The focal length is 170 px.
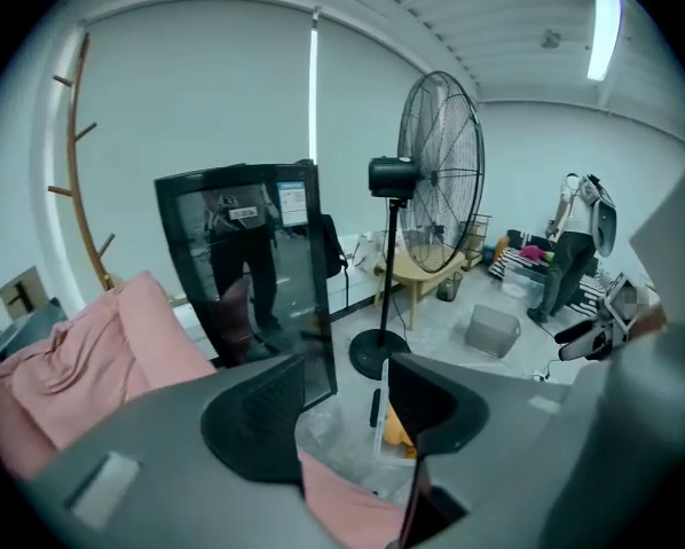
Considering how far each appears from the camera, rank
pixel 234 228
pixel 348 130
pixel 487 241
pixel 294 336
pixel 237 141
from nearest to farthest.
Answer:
pixel 234 228 → pixel 294 336 → pixel 237 141 → pixel 348 130 → pixel 487 241

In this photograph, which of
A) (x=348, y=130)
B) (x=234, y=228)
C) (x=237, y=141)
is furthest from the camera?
(x=348, y=130)

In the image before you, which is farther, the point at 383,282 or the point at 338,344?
the point at 383,282

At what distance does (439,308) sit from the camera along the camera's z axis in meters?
1.496

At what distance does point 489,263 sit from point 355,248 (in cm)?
241.9

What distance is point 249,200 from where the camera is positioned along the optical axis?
35.0 cm

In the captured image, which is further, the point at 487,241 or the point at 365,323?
the point at 487,241

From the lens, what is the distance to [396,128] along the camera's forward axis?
132.9 cm

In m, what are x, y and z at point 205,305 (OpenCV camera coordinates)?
(-0.340, 0.076, 0.362)

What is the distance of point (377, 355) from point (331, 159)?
4.613 ft

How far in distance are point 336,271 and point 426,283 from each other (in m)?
0.662

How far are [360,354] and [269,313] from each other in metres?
0.765

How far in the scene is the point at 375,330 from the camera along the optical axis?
48.41 inches

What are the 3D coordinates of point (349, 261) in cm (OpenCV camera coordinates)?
(6.2, -10.5, 142.7)

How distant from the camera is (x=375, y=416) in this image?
53.9 centimetres

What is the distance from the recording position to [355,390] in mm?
866

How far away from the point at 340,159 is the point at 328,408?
1.635m

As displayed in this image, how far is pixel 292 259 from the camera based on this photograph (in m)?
0.469

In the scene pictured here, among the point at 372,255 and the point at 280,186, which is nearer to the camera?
the point at 280,186

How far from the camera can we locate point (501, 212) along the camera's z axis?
2.068 metres

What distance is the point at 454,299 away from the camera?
1603mm

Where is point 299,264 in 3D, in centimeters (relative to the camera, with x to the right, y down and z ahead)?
(-12.2, -3.0, 48.6)

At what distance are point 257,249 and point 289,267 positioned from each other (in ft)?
0.337
